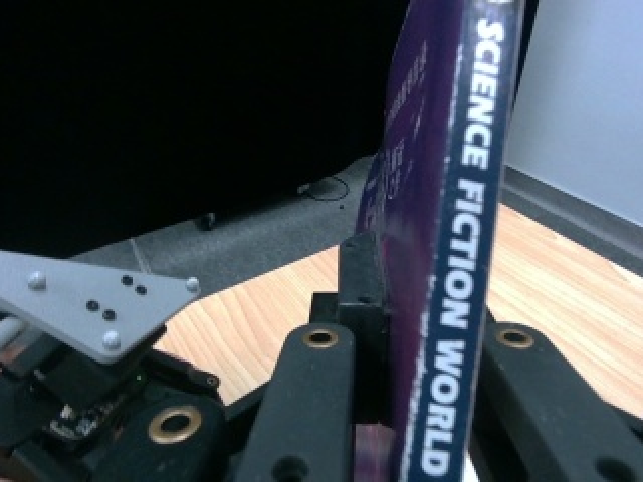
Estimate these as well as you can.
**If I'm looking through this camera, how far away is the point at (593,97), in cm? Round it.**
Approximately 133 cm

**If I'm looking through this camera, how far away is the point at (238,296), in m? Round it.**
Approximately 0.43 m

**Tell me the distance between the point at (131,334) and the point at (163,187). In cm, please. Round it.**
Approximately 127 cm

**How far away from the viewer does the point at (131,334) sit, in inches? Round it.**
Approximately 7 in

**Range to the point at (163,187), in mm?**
Approximately 1370 mm

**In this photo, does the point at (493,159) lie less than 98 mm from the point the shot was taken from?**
Yes

